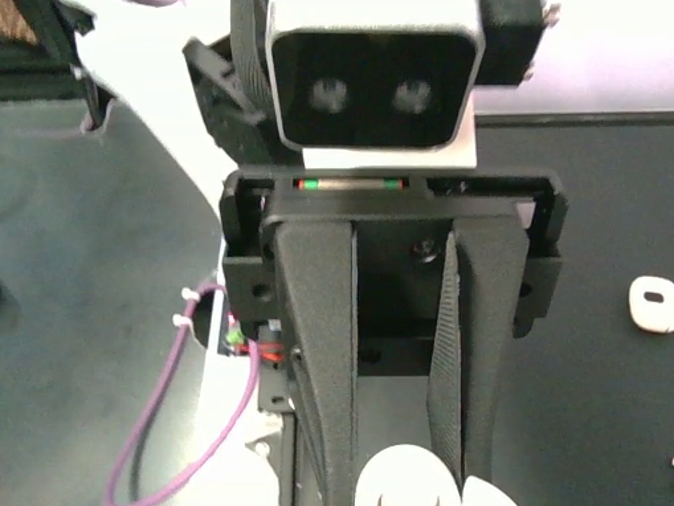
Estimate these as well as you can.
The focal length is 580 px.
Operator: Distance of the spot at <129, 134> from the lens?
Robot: around 681 mm
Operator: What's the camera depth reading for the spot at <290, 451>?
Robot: around 474 mm
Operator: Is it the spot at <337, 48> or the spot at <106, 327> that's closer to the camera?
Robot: the spot at <337, 48>
